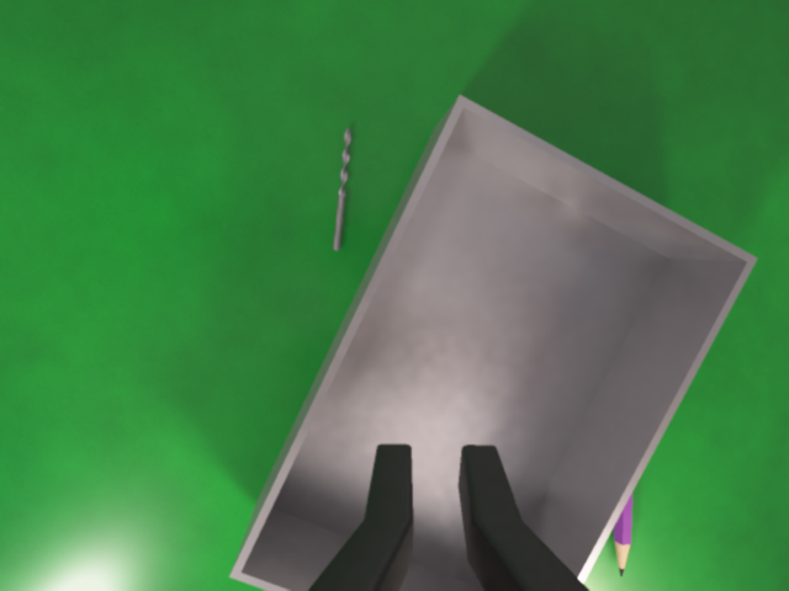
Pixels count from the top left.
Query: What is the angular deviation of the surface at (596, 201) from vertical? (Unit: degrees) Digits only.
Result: 0
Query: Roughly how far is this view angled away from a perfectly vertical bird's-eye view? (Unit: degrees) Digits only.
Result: 9
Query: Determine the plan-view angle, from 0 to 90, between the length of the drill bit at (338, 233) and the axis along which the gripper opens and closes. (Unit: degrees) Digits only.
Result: 84
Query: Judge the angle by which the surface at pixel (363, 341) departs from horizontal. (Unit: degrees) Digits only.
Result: 0
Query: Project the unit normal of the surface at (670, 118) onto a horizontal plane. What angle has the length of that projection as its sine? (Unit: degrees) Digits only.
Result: 0
